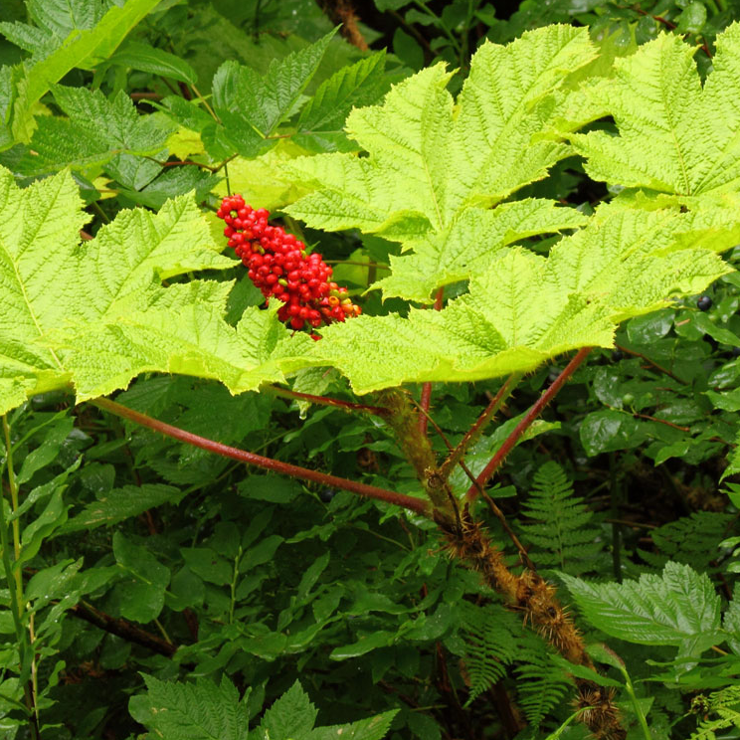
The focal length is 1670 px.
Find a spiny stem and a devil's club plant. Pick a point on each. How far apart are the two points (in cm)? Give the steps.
Spiny stem: at (264, 461), depth ≈ 85.8 cm
Devil's club plant: at (389, 193), depth ≈ 90.0 cm
Gap across the image ≈ 15.6 cm
Depth gap = 90.0 − 85.8 = 4.2 cm
Distance = √(gap across the image² + depth gap²) = √(15.6² + 4.2²) = 16.2 cm
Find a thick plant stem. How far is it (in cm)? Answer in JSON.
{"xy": [491, 558], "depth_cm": 86.5}
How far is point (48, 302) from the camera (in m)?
0.847
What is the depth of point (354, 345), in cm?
77.7
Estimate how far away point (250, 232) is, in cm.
86.3
